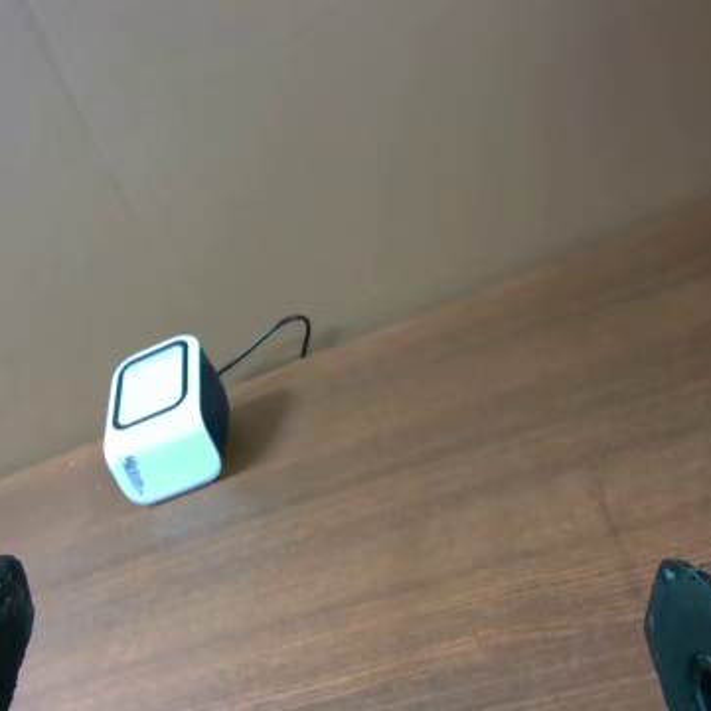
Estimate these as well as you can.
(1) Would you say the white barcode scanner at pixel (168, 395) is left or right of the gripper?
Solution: left
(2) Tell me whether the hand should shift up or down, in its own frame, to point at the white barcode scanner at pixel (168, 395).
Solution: Down
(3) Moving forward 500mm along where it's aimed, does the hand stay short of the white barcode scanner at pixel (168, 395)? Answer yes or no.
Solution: No
